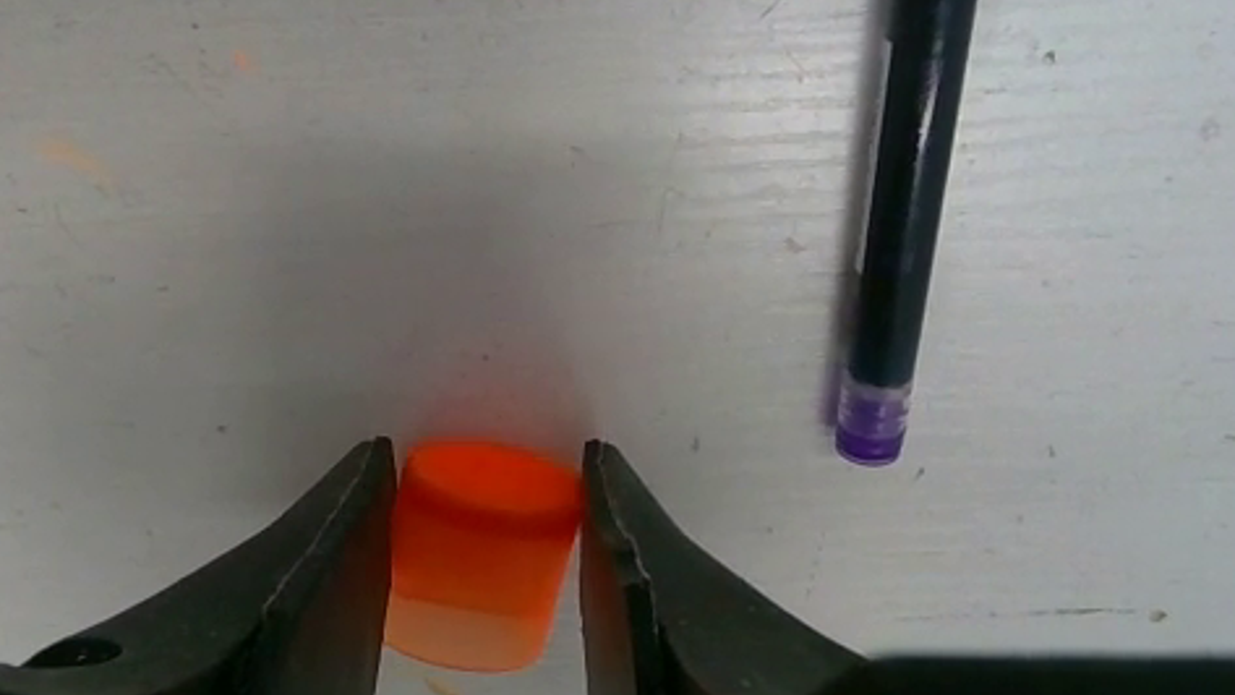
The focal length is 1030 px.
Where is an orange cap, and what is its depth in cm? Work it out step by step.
Location: (484, 510)
Endpoints: (449, 664), (503, 446)
Span in pixels = √((503 − 449)² + (664 − 446)²) = 225 px
Physical span ≈ 3.3 cm
Depth = focal length × physical span ÷ span in pixels = 1030 × 3.3 ÷ 225 = 15.1 cm
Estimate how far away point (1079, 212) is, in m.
0.134
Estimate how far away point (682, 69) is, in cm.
12.6
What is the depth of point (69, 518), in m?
0.163
